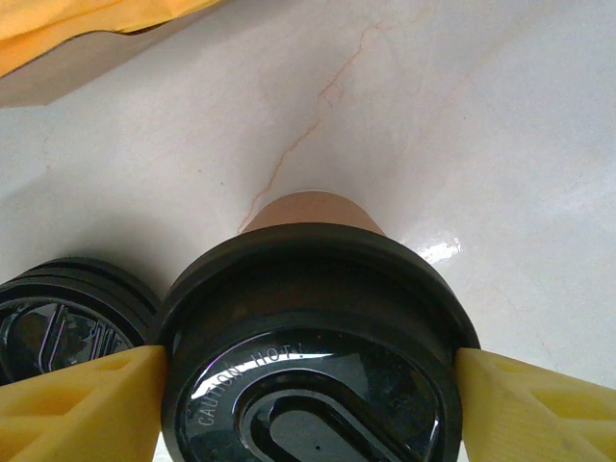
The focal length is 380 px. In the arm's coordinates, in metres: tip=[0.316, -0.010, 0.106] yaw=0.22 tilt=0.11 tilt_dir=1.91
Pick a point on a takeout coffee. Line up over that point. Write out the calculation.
Takeout coffee: pixel (308, 318)
Spot straight below the gripper: (311, 366)
Offset right in the image ≈ -0.001 m
Offset up in the image ≈ 0.024 m
Image right, in the arm's axes = (cos(yaw), sin(yaw)) = (cos(0.22), sin(0.22)) = (0.976, 0.218)
Image up, in the arm's axes = (-sin(yaw), cos(yaw)) = (-0.218, 0.976)
Move = offset right × image right + offset up × image up = -0.001 × (0.976, 0.218) + 0.024 × (-0.218, 0.976) = (-0.006, 0.023) m
New position = tip + move = (0.316, -0.010) + (-0.006, 0.023) = (0.310, 0.013) m
Distance to move = √((-0.006)² + 0.023²) = 0.024 m
Lined up before moving (within 0.02 m)? 0.024 ≥ 0.02, so no
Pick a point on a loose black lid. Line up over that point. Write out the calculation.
Loose black lid: pixel (58, 322)
Spot straight below the gripper: (311, 366)
Offset right in the image ≈ -0.114 m
Offset up in the image ≈ -0.032 m (measured in the arm's xy plane; from this camera angle, the point appears above the landing spot)
Image right, in the arm's axes = (cos(yaw), sin(yaw)) = (cos(0.22), sin(0.22)) = (0.976, 0.218)
Image up, in the arm's axes = (-sin(yaw), cos(yaw)) = (-0.218, 0.976)
Move = offset right × image right + offset up × image up = -0.114 × (0.976, 0.218) + (-0.032) × (-0.218, 0.976) = (-0.104, -0.056) m
New position = tip + move = (0.316, -0.010) + (-0.104, -0.056) = (0.212, -0.066) m
Distance to move = √((-0.104)² + (-0.056)²) = 0.118 m
Lined up before moving (within 0.02 m)? 0.118 ≥ 0.02, so no
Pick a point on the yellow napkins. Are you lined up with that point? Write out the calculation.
Yellow napkins: pixel (77, 23)
Spot straight below the gripper: (311, 366)
Offset right in the image ≈ -0.069 m
Offset up in the image ≈ 0.083 m
Image right, in the arm's axes = (cos(yaw), sin(yaw)) = (cos(0.22), sin(0.22)) = (0.976, 0.218)
Image up, in the arm's axes = (-sin(yaw), cos(yaw)) = (-0.218, 0.976)
Move = offset right × image right + offset up × image up = -0.069 × (0.976, 0.218) + 0.083 × (-0.218, 0.976) = (-0.085, 0.066) m
New position = tip + move = (0.316, -0.010) + (-0.085, 0.066) = (0.231, 0.056) m
Distance to move = √((-0.085)² + 0.066²) = 0.108 m
Lined up (within 0.02 m)? 0.108 ≥ 0.02, so no
